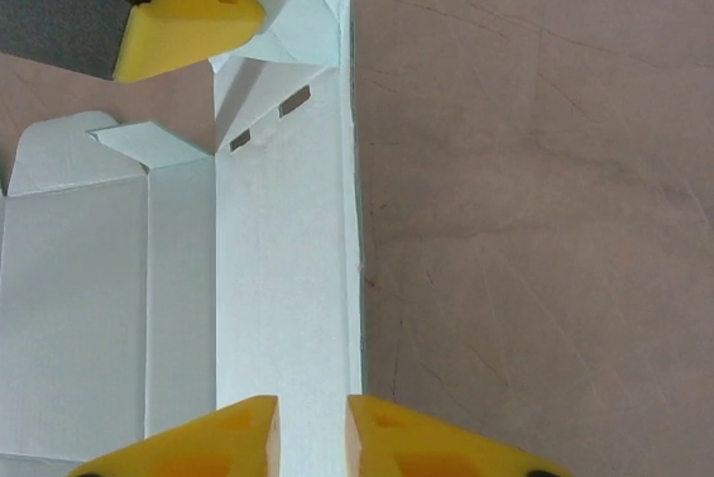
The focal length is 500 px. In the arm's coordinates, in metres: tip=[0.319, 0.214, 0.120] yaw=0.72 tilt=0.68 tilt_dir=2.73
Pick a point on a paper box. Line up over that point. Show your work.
Paper box: pixel (151, 282)
Where the gripper would land: (402, 360)
Error right in the picture ~ -0.121 m
Error up in the picture ~ 0.033 m
Picture right, in the arm's axes = (cos(yaw), sin(yaw)) = (cos(0.72), sin(0.72)) = (0.752, 0.659)
Picture up, in the arm's axes = (-sin(yaw), cos(yaw)) = (-0.659, 0.752)
Move = error right * picture right + error up * picture up = -0.121 * (0.752, 0.659) + 0.033 * (-0.659, 0.752) = (-0.113, -0.055) m
Target = tip + move = (0.319, 0.214) + (-0.113, -0.055) = (0.206, 0.159) m
Distance to move = sqrt((-0.113)**2 + (-0.055)**2) = 0.126 m
Lined up to begin with (within 0.02 m)? 0.126 >= 0.02, so no
